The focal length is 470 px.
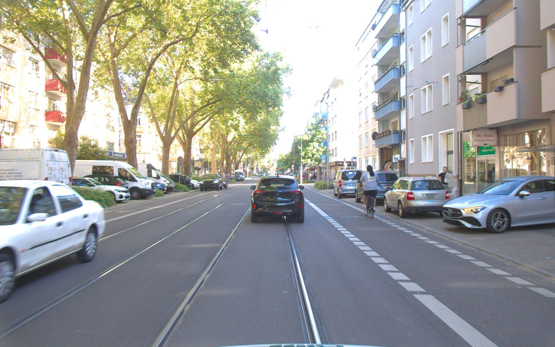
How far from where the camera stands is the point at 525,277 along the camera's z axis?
753 cm

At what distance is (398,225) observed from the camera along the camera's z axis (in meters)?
14.8

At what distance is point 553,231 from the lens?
12.3 m

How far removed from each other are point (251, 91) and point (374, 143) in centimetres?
1498

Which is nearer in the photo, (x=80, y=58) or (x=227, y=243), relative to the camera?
(x=227, y=243)

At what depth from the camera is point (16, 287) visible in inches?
231

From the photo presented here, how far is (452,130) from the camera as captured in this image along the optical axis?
2872 centimetres

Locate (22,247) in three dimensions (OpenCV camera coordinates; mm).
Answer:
(-3299, 933, 5923)

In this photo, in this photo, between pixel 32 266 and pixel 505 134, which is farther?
pixel 505 134

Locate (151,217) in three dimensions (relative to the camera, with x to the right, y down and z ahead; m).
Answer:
(-4.77, 1.61, 17.06)

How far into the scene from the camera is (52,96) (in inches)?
1755

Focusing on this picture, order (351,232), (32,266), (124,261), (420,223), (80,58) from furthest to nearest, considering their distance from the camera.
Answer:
(80,58) > (420,223) > (351,232) > (124,261) > (32,266)

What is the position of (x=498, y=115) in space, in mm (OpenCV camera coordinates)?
(9234, -2250, 19909)

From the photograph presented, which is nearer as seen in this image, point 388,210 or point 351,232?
point 351,232

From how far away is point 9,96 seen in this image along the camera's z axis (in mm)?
38057

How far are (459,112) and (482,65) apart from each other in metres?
2.82

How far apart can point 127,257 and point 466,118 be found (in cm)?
1923

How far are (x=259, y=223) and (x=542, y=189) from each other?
8.17 metres

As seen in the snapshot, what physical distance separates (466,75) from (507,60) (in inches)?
106

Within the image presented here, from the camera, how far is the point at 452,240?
1193 cm

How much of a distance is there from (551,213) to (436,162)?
61.2 ft

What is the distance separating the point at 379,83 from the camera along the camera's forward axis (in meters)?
45.9

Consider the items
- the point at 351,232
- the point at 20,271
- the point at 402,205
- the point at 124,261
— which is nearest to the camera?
the point at 20,271
